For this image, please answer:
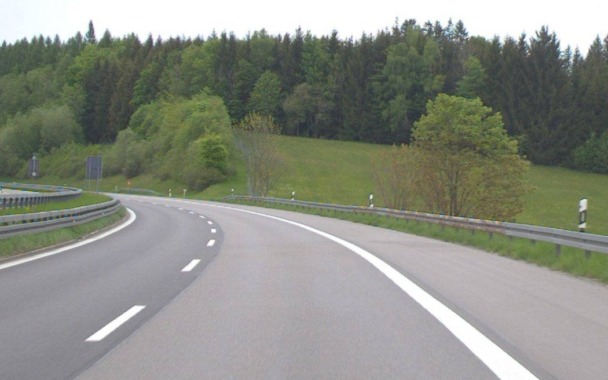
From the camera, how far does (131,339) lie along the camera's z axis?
65.0 feet

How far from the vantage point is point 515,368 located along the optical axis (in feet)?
54.8

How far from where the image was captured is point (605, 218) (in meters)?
37.9

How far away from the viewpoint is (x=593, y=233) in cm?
3840

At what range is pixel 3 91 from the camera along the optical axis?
49845 mm

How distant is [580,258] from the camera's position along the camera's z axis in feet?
126

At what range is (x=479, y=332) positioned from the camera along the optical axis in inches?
820

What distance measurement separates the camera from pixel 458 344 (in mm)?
19490
